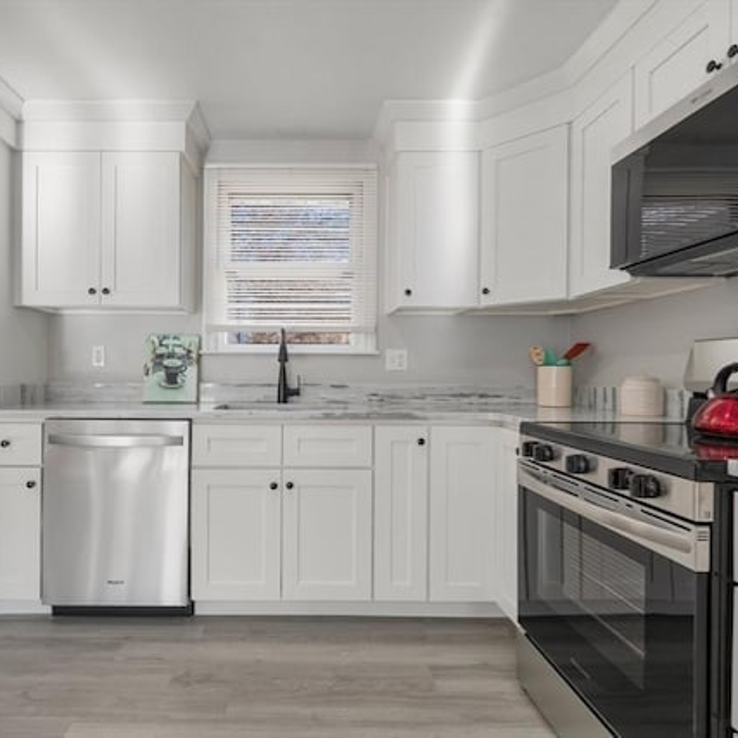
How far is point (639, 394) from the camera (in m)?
2.414
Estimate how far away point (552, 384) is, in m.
3.008
